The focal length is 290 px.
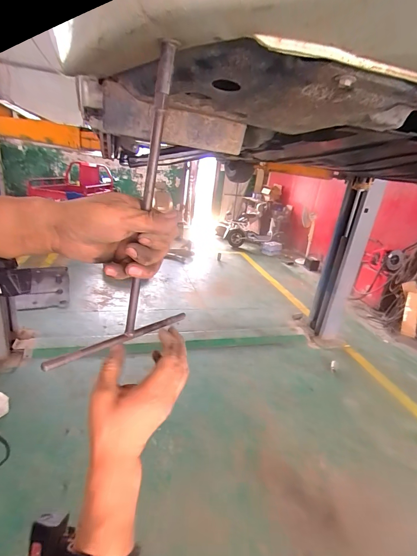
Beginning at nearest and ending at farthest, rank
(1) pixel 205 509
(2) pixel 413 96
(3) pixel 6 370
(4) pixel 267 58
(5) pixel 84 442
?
(4) pixel 267 58, (2) pixel 413 96, (1) pixel 205 509, (5) pixel 84 442, (3) pixel 6 370

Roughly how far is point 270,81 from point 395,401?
2.638 m

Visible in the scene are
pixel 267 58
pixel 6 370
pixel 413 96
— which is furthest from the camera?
pixel 6 370

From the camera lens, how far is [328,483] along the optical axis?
1646 mm

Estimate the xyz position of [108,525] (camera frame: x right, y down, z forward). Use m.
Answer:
(-0.097, 0.239, 0.283)

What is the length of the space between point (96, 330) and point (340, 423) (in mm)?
2098

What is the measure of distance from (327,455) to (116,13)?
85.70 inches

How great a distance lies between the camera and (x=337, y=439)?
1.896m

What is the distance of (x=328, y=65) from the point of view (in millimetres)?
240

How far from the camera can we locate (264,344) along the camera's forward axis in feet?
8.782

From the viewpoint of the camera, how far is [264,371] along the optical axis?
92.68 inches

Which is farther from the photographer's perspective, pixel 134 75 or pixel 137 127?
pixel 137 127

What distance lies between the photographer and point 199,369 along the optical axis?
2216 mm

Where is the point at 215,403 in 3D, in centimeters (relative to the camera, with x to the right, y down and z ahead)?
(4.6, 85.6, 200.6)

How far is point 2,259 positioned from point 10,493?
5.138 ft

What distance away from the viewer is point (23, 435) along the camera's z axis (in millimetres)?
1590

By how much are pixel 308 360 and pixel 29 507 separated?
210.9 centimetres

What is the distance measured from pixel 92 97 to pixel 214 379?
1958 mm

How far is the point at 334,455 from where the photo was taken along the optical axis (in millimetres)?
1794

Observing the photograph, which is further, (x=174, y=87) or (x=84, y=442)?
(x=84, y=442)

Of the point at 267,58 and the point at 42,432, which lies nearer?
the point at 267,58

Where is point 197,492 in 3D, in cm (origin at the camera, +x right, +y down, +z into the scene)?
(-5.9, 109.8, 150.2)

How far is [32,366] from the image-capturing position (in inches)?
81.36
